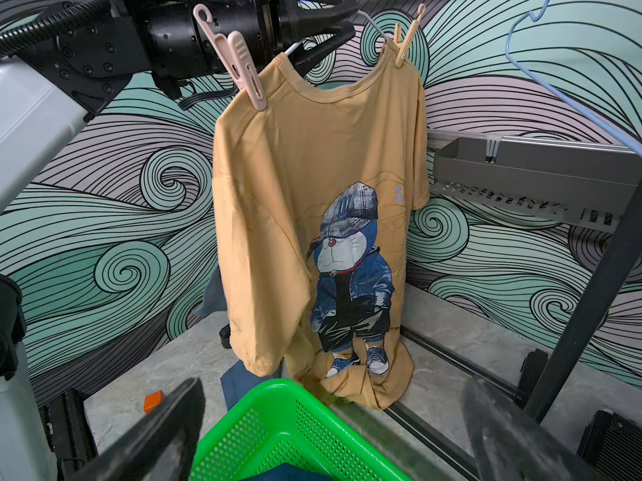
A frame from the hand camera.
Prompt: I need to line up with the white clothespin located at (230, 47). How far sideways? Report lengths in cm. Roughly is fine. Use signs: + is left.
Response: 8

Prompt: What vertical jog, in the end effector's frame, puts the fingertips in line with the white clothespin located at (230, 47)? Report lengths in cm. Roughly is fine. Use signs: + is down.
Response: -12

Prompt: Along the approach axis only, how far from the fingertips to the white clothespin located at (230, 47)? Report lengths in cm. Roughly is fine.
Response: 20

